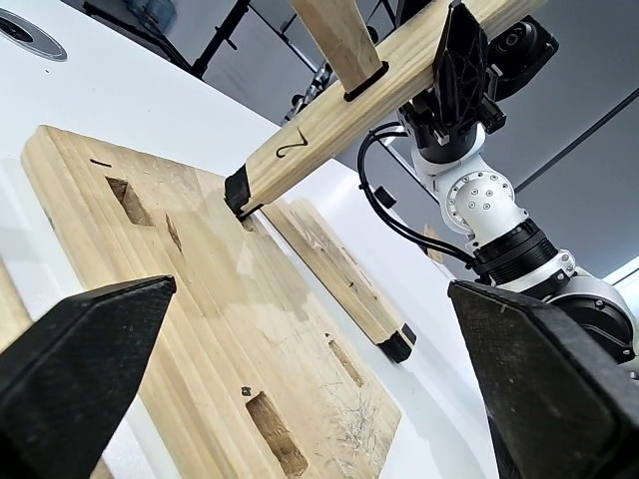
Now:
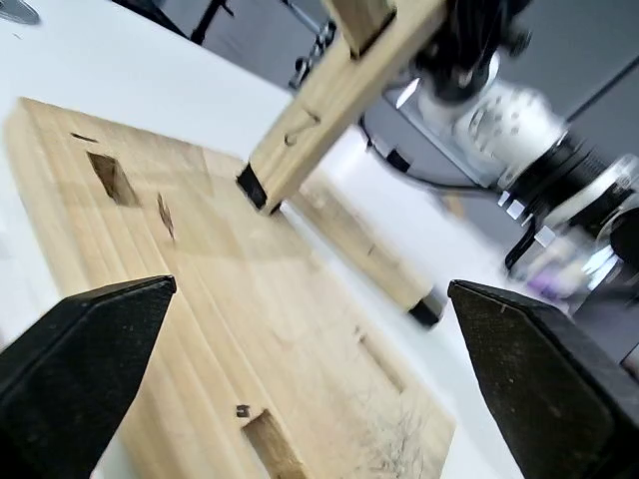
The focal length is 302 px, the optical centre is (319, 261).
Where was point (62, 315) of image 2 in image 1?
on the gripper
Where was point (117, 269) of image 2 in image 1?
hidden
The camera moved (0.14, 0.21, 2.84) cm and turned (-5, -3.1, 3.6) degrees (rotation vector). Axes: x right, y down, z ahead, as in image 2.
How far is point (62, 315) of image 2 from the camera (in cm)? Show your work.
Same point in image 1: it moves with the camera, so can't triangulate
Estimated depth ≈ 6.1 cm
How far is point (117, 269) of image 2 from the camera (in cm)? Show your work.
Same point in image 1: hidden, so can't triangulate
Estimated depth ≈ 10.7 cm
